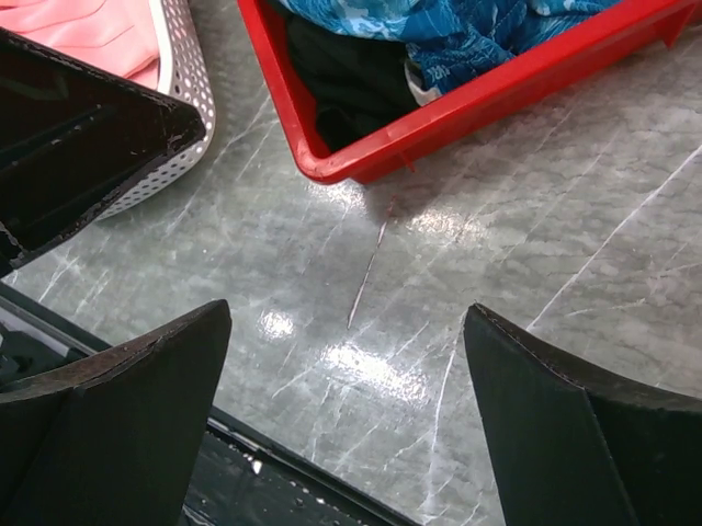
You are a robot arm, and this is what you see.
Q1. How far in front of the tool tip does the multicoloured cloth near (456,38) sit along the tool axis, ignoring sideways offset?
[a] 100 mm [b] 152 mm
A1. [b] 152 mm

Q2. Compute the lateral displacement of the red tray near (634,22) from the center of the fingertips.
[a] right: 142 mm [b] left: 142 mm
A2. [a] right: 142 mm

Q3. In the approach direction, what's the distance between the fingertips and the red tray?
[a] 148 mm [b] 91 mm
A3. [a] 148 mm

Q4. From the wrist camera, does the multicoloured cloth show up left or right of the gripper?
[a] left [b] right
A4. [b] right

